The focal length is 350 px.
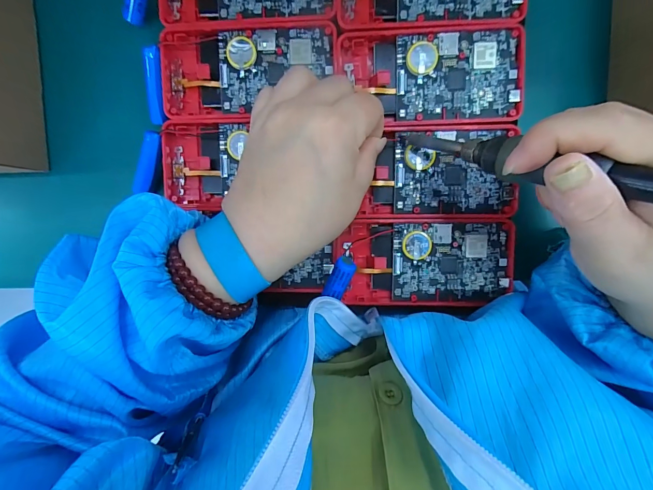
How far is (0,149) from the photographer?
0.24 m

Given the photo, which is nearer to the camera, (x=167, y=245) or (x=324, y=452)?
(x=324, y=452)

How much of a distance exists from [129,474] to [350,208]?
0.17 meters

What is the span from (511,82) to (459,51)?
41 mm

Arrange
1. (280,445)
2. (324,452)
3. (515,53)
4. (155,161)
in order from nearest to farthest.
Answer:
(280,445) < (324,452) < (515,53) < (155,161)

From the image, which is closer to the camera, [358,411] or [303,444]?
[303,444]

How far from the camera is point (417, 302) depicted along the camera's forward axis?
0.25m

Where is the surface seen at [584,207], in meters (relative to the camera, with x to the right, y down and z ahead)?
(0.103, -0.015, 0.139)

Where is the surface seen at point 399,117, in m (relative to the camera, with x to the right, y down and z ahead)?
(0.051, -0.089, 0.243)

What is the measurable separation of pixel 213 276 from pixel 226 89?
0.14 m

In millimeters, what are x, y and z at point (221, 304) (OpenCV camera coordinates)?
(-57, 32, 190)

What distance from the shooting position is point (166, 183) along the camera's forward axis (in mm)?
254

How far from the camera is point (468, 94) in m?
0.24

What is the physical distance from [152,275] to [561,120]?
19.9cm

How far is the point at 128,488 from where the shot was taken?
16.2cm

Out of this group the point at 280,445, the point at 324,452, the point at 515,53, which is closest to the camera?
the point at 280,445

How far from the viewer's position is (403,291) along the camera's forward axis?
25.3 centimetres

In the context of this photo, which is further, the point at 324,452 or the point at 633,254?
the point at 324,452

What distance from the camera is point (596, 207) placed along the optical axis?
13.8 cm

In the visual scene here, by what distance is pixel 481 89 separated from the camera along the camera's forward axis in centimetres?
23.7

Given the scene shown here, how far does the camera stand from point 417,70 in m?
0.24

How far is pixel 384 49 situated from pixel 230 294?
194mm

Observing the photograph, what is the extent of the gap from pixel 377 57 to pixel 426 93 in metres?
0.04
